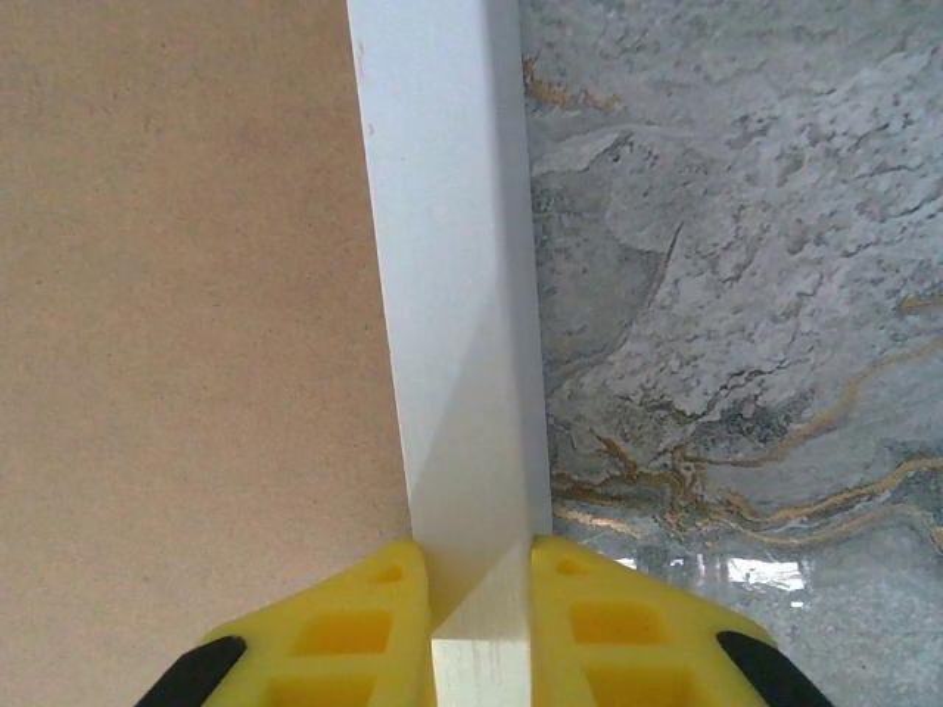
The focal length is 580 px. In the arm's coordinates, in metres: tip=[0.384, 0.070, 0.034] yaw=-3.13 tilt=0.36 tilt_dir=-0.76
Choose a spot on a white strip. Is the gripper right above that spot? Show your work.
White strip: pixel (436, 62)
Going straight down, the gripper lands at: (479, 571)
Error right in the picture ≈ -0.004 m
Error up in the picture ≈ 0.077 m
Picture right, in the arm's axes = (cos(yaw), sin(yaw)) = (cos(-3.13), sin(-3.13)) = (-1.000, -0.012)
Picture up, in the arm's axes = (-sin(yaw), cos(yaw)) = (0.012, -1.000)
Move = error right × picture right + error up × picture up = -0.004 × (-1.000, -0.012) + 0.077 × (0.012, -1.000) = (0.005, -0.077) m
Goal = tip + move = (0.384, 0.070) + (0.005, -0.077) = (0.389, -0.007) m
Distance to move = √(0.005² + (-0.077)²) = 0.077 m
Lined up (within 0.02 m)? 0.077 ≥ 0.02, so no
